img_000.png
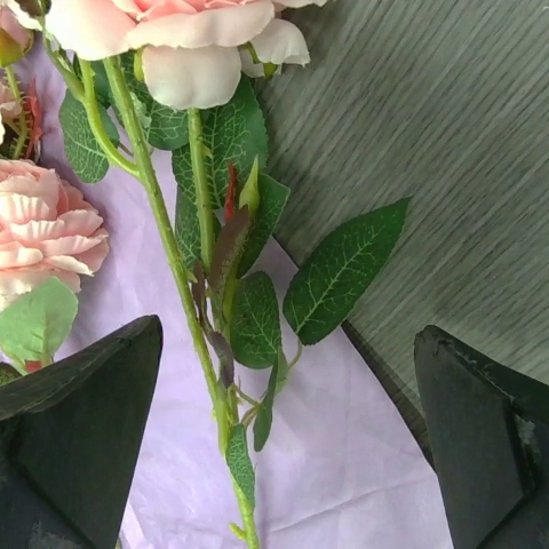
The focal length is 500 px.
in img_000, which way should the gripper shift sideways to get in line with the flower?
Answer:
left
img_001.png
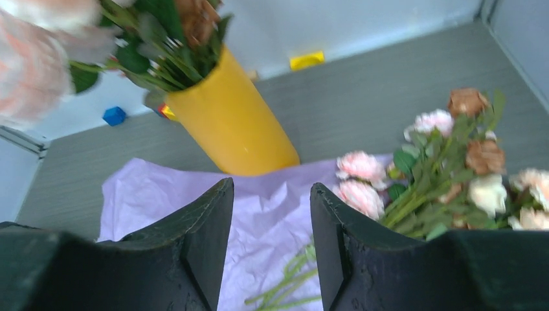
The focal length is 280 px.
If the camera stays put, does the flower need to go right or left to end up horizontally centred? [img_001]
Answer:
left
